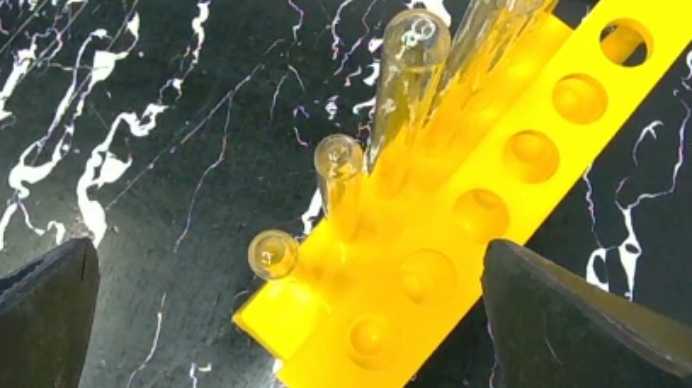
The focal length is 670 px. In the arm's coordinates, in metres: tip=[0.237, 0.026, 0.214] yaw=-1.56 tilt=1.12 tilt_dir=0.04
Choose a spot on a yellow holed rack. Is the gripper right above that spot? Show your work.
Yellow holed rack: at (366, 305)
Going straight down, the gripper lands at: (313, 301)
Error right in the image ≈ 0.023 m
Error up in the image ≈ -0.005 m
Image right, in the arm's axes = (cos(yaw), sin(yaw)) = (cos(-1.56), sin(-1.56)) = (0.011, -1.000)
Image up, in the arm's axes = (-sin(yaw), cos(yaw)) = (1.000, 0.011)
Move = error right × image right + error up × image up = 0.023 × (0.011, -1.000) + (-0.005) × (1.000, 0.011) = (-0.005, -0.023) m
New position = tip + move = (0.237, 0.026) + (-0.005, -0.023) = (0.232, 0.003) m
Distance to move = √((-0.005)² + (-0.023)²) = 0.024 m
Lined up (within 0.02 m)? 0.024 ≥ 0.02, so no
